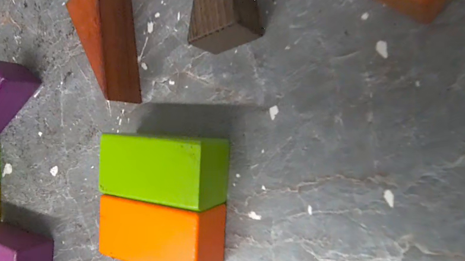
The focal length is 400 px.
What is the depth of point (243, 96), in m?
0.198
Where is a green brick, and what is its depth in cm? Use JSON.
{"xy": [168, 171], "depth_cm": 18.6}
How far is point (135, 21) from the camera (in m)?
0.233
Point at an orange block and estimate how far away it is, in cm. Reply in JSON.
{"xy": [168, 240], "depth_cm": 18.6}
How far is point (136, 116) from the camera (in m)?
0.234
